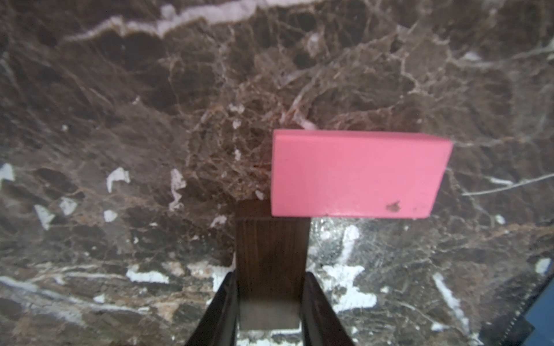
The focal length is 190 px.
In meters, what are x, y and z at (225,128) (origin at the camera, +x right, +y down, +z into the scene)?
(-0.016, -0.014, 0.066)

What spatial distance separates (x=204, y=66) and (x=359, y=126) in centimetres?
5.3

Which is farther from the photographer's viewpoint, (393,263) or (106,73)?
(393,263)

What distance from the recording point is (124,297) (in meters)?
0.093

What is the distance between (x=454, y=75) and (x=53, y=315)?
0.197m

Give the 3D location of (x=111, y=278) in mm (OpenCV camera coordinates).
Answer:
(-73, 46, 89)

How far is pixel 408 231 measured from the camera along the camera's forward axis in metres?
0.080

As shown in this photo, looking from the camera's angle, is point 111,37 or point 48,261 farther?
point 48,261

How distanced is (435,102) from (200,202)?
89 mm

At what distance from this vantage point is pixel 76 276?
0.088 meters

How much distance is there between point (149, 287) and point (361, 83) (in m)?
0.119

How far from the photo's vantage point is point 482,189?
7.4 centimetres

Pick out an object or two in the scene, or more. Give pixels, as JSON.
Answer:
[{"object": "loose pink block", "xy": [357, 173]}, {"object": "dark brown building block", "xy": [271, 239]}]

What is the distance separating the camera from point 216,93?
0.205ft

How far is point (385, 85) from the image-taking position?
0.062 metres

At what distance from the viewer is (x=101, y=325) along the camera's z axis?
0.100 meters

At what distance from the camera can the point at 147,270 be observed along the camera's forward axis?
3.43 inches
